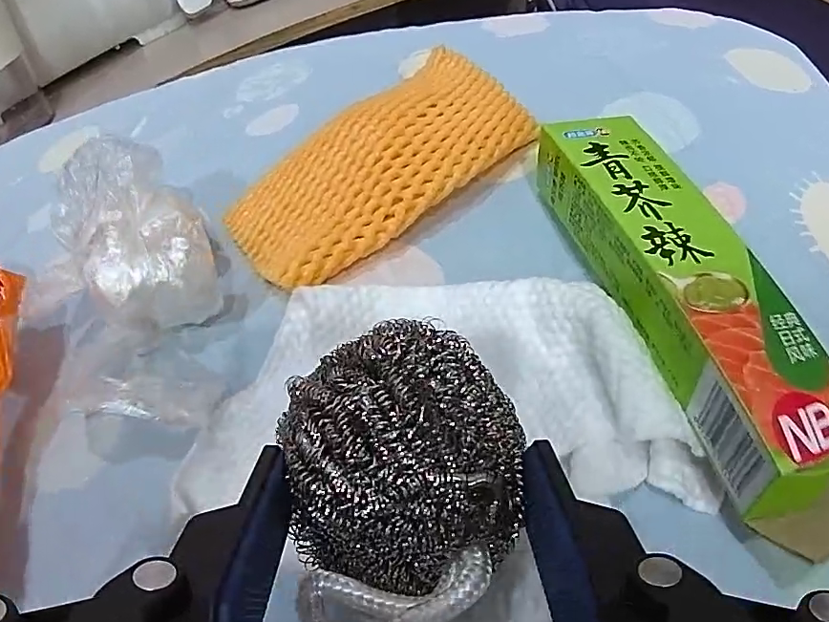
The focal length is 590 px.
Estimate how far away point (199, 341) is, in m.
0.209
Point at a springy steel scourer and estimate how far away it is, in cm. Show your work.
Position in the image: (402, 441)
Opposite edges: (293, 501), (520, 470)
Size in the image = √((520 - 293)² + (501 - 470)²) = 229 px
Physical size ≈ 4.2 cm
Distance from the camera = focal length × physical size / size in the image = 590 × 4.2 / 229 = 10.8 cm
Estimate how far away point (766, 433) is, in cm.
11.2
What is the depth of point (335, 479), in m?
0.102
